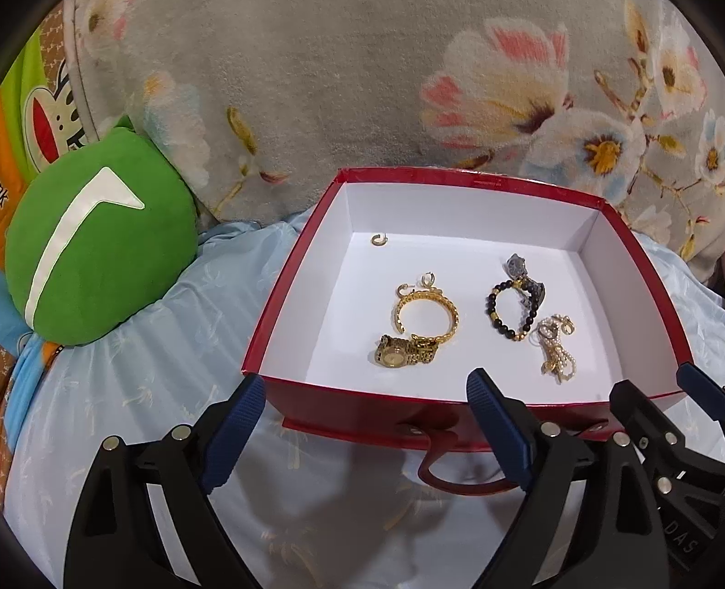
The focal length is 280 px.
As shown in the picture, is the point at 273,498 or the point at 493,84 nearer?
the point at 273,498

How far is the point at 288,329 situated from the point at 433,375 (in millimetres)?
121

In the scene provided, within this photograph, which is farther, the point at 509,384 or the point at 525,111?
the point at 525,111

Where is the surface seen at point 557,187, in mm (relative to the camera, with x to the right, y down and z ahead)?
(219, -120, 244)

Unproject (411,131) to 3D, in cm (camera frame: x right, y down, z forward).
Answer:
(5.7, -19.1, 28.8)

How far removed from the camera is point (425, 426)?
0.461 feet

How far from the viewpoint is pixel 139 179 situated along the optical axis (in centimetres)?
27.2

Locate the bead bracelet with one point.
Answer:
(501, 313)

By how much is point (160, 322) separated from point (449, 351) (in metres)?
0.322

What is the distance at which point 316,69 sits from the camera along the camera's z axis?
229 mm

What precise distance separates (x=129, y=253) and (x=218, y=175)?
0.536 feet

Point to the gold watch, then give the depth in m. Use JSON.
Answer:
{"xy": [403, 354], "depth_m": 0.224}

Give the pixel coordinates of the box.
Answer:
(648, 290)

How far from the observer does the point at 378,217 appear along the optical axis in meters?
0.329

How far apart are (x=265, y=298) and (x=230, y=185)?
0.192m

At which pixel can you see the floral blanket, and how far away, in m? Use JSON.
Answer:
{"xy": [341, 88], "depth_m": 0.249}

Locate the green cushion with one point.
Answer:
(98,253)

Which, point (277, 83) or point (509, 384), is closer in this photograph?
point (509, 384)

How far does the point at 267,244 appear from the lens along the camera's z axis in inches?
12.72

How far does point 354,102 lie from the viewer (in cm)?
26.3

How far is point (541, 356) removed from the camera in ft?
0.707

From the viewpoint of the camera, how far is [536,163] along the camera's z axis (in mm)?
290
